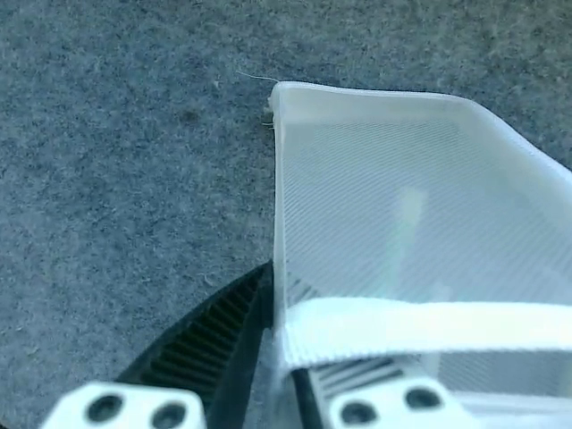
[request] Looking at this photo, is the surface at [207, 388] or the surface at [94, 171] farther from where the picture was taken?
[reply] I think the surface at [94, 171].
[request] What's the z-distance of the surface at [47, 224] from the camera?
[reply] It's 28.6 cm away.
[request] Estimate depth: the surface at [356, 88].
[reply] 27.3 cm from the camera.
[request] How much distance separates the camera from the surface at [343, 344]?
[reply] It's roughly 9.0 cm from the lens.
